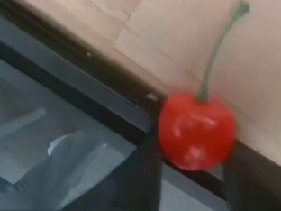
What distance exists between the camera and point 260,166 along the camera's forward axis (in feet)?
0.26

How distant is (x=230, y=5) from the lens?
3.59 inches

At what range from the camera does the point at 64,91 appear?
4.39 inches

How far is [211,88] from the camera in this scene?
0.10 m

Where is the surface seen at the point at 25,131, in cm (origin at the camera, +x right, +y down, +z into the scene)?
(-41.9, 9.3, 112.3)

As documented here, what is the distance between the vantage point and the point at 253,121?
106 millimetres

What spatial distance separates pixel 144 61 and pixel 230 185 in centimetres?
5.3

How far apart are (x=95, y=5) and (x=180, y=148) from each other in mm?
55

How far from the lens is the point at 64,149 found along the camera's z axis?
869mm

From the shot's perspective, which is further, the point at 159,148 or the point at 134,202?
the point at 159,148

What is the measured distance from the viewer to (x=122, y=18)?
99mm

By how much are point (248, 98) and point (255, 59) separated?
0.01 meters

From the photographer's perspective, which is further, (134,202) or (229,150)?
(229,150)

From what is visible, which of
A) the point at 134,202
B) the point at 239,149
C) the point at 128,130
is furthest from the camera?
the point at 128,130

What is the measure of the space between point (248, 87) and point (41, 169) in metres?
0.73

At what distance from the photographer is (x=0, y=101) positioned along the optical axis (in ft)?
3.70

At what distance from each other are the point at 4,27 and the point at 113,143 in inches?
2.22

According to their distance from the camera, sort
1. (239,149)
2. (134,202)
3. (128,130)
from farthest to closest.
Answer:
1. (128,130)
2. (239,149)
3. (134,202)

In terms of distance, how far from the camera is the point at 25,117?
1099 millimetres

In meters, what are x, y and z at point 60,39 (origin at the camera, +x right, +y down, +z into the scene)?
(-0.028, -0.023, 0.105)

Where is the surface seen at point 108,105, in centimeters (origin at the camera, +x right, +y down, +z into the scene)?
(-1.1, 0.0, 10.9)

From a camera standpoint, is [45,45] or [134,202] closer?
[134,202]

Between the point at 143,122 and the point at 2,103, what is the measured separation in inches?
44.78
